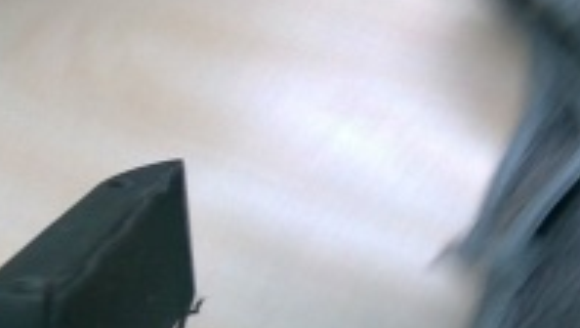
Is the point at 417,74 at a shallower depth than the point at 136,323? no
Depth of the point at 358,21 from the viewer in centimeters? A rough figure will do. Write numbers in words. nineteen centimetres
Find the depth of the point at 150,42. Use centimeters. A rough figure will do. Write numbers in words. twenty centimetres
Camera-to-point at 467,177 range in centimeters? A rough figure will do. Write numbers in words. seventeen centimetres
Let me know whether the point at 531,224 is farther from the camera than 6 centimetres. yes
